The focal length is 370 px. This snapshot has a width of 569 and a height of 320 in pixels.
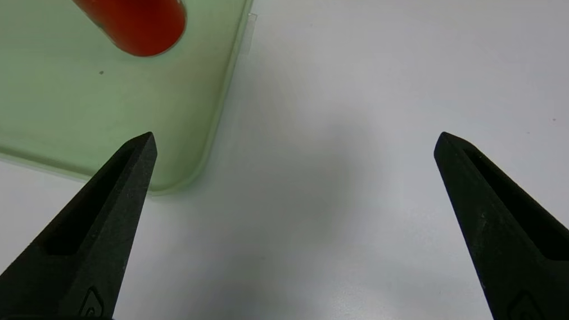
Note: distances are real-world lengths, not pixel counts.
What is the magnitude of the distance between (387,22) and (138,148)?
203 millimetres

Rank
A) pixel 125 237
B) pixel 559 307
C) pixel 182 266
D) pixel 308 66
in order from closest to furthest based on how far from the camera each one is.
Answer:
pixel 559 307, pixel 125 237, pixel 182 266, pixel 308 66

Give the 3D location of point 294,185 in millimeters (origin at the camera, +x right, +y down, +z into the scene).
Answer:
(6, 16, 231)

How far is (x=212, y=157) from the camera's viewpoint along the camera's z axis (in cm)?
23.6

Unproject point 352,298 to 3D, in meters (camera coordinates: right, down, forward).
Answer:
(0.040, 0.082, 0.217)

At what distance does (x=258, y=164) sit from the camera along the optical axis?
0.767ft

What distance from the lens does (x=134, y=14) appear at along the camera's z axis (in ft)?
0.673

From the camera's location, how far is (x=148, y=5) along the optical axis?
0.686 ft

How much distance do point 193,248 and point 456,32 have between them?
0.220 metres

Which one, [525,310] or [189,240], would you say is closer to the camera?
[525,310]

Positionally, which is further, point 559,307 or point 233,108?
point 233,108

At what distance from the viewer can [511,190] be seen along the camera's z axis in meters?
0.091

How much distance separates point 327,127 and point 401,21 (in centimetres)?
8.9

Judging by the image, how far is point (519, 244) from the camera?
78mm

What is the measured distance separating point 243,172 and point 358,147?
0.244 ft

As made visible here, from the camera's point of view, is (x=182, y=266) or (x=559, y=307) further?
(x=182, y=266)

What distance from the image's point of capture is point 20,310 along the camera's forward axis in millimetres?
58

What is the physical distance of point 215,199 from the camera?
0.757 ft

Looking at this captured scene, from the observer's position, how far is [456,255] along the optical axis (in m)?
0.220

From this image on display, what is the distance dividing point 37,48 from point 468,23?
301 millimetres

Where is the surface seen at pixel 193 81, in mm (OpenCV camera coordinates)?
(-62, -53, 244)

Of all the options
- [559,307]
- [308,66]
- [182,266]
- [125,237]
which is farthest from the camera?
[308,66]

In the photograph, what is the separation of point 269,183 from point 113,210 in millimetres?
152
